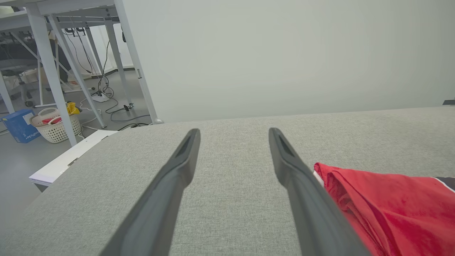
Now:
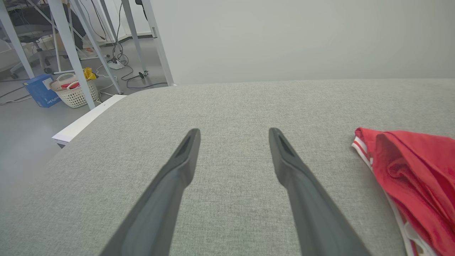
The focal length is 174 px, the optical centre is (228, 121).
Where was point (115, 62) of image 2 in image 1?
[100, 94]
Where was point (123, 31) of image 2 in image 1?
[109, 64]
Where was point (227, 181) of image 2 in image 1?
[200, 222]
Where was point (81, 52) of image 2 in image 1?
[66, 84]
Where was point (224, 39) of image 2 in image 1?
[204, 79]
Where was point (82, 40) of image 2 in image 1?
[67, 73]
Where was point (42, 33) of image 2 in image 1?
[26, 67]
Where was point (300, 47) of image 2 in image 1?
[272, 84]
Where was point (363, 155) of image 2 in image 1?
hidden
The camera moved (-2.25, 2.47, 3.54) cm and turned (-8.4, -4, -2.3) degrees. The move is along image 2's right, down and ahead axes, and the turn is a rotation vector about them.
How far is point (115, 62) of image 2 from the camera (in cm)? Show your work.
In image 1: (100, 94)
Lens distortion: small
Corrected for the turn = (100, 94) rotated by (8.4, 4, 2.3) degrees = (115, 64)
Parallax in y = 64 - 62 = 2 px, too small to triangulate
Depth by eye ≈ 181.8 cm
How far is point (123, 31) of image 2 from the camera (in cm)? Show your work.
In image 1: (109, 64)
Lens distortion: small
Corrected for the turn = (109, 64) rotated by (8.4, 4, 2.3) degrees = (122, 33)
Parallax in y = 33 - 31 = 2 px, too small to triangulate
Depth by eye ≈ 259.3 cm
